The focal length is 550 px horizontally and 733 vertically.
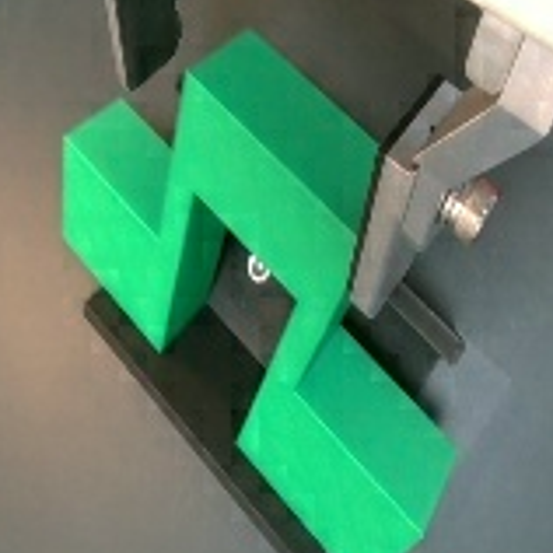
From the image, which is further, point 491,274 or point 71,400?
point 71,400

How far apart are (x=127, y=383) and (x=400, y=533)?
13.9cm

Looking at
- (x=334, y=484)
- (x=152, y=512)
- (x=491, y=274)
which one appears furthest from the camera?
(x=152, y=512)

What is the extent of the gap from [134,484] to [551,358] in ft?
0.598

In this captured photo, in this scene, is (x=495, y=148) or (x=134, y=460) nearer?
(x=495, y=148)

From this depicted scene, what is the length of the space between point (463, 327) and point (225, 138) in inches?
4.73

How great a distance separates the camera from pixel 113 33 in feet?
0.483

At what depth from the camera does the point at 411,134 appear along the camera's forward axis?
0.103 meters

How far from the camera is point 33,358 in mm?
270

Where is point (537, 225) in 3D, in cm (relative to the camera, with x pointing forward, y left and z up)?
(21.5, -9.7, 1.4)

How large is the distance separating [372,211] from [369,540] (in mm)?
105

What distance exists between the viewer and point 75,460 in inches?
10.39

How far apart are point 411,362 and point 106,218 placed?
0.126 m

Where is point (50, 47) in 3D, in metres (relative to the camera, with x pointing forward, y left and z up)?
(0.267, 0.115, 0.088)

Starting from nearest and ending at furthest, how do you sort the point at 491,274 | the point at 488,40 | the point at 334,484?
the point at 488,40 < the point at 334,484 < the point at 491,274

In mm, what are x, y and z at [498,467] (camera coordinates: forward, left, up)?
(218, -85, -55)

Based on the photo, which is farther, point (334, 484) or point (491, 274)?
point (491, 274)

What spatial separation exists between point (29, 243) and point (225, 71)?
16.5 centimetres

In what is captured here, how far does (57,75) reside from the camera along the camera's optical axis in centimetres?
26.6

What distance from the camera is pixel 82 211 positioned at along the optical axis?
212 mm

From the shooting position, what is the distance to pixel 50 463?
0.878ft

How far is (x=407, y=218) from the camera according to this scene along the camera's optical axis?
0.109 metres

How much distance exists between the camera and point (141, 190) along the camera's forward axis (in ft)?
0.647
